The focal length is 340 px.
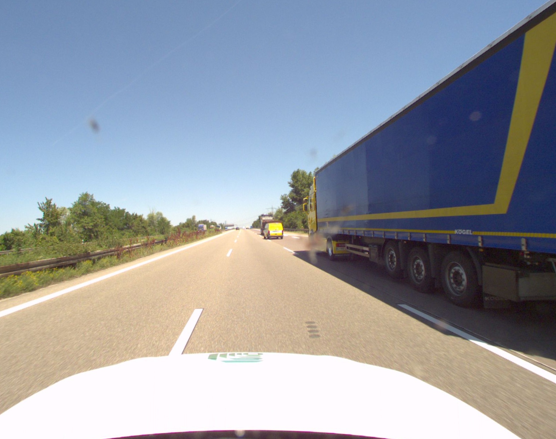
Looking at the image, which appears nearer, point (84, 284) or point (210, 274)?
point (84, 284)

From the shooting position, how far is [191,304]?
646cm

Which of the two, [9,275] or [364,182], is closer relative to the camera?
[9,275]

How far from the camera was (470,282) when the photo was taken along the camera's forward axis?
6.18 m

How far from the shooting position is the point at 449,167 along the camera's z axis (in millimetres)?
6482

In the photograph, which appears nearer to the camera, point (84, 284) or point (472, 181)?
point (472, 181)

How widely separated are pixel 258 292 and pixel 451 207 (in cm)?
414

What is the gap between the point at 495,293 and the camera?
18.4 feet

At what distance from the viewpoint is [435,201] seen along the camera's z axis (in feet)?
22.7

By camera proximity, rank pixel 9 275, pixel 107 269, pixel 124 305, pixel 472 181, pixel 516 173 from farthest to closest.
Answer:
1. pixel 107 269
2. pixel 9 275
3. pixel 124 305
4. pixel 472 181
5. pixel 516 173

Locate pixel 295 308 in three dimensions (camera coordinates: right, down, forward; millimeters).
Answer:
(272, 1601, 6198)

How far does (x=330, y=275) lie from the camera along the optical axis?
393 inches

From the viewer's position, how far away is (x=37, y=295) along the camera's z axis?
7.52 meters

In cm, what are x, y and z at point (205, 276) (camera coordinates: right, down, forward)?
(-233, 176, 1031)

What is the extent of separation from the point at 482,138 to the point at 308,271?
657 centimetres

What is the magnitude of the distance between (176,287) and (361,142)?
6.88 meters

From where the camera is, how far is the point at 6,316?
5.60 meters

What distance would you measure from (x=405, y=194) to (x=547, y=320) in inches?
150

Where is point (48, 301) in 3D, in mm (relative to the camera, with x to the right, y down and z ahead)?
(-5199, 1829, 6956)

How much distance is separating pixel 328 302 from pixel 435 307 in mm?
1760

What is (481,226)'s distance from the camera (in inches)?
224

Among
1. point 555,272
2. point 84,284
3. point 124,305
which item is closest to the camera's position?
point 555,272

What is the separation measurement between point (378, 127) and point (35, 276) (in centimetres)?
1014
